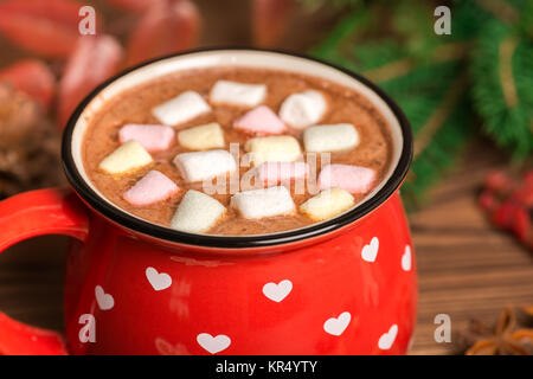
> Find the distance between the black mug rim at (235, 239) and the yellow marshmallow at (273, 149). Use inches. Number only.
1.8
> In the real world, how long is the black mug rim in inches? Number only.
3.1
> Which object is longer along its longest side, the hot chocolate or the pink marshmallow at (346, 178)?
hot chocolate
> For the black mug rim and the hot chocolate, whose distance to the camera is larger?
hot chocolate
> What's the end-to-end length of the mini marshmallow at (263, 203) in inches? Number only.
0.6
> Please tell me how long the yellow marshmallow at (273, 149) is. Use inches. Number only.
0.6
